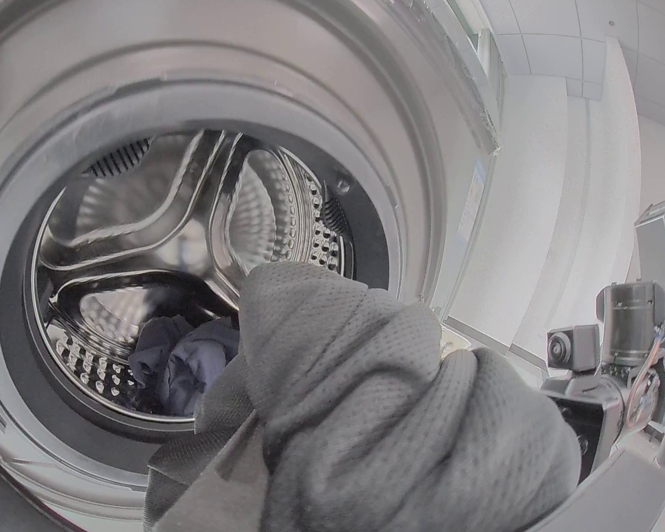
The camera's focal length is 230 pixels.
- By what amount is the surface at (x=512, y=238) deeper than the surface at (x=108, y=247)?
a: 1666 mm
b: 1181 mm
- a
- Depth to the surface at (x=257, y=104), please.
a: 59 mm
b: 88 mm
- b
- Let me know the depth of the surface at (x=147, y=194).
a: 270 mm
b: 949 mm
c: 506 mm
d: 1779 mm
- a
